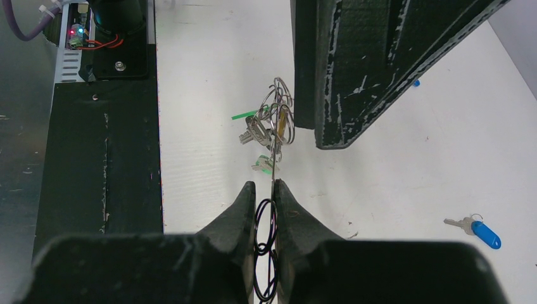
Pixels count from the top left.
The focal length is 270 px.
How much distance separates the camera from the blue-tagged key?
Options: 38 cm | 19 cm
38 cm
so is the blue-tagged key left of the tool tip or what
Options: Yes | No
No
